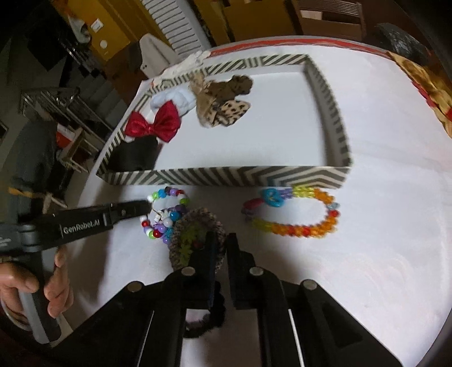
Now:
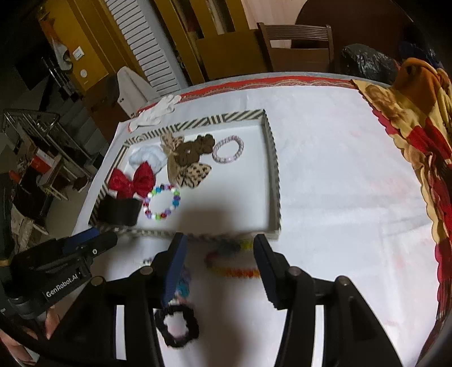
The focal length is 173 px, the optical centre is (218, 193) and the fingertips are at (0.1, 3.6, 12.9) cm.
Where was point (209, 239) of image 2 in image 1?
[250, 178]
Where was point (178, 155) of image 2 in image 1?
[210, 91]
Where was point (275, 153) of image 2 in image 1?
[327, 89]
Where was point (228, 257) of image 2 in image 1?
[274, 207]
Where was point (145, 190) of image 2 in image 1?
[168, 133]
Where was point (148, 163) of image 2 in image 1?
[173, 101]
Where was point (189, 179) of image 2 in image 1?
[223, 116]
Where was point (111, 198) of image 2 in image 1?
[125, 142]
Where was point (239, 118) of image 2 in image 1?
[279, 62]
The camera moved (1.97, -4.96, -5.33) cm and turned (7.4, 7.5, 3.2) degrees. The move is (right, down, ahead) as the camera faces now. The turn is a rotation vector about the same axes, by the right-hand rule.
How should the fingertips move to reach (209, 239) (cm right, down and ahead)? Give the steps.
Same point in image 1: (250, 178)
Lens distortion: small
Without the rotation = (250, 178) rotated by (-7.4, -7.5, -3.2) degrees = (227, 199)
Shift in y = 199 - 239 = -40 px
Pixels from centre = 199 - 193 = 6 px
Depth = (focal length · move down - pixels from centre · move ahead) / shift = (173 · (-4.96) - 6 · (-5.33)) / (-40) = (-858.08 - (-31.98)) / (-40) = -826.1 / (-40) = 20.7 cm
Right of the camera ≈ -1.1 cm
Down from the camera ≈ 5.7 cm
From the fingertips = (right, down, depth) - fingertips = (-1.1, 5.7, 20.7) - (0.1, 3.6, 12.9) = (-1.2, 2.1, 7.8) cm
Is that point where the fingertips would close? no
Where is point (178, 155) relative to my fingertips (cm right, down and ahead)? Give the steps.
Same point in image 1: (210, 91)
Lens distortion: too large to triangulate
Estimated depth ≈ 28.0 cm
Right of the camera ≈ -6.6 cm
Down from the camera ≈ -6.3 cm
From the fingertips = (right, down, depth) - fingertips = (-6.6, -6.3, 28.0) - (0.1, 3.6, 12.9) = (-6.7, -9.9, 15.1) cm
Is that point where the fingertips would close? no
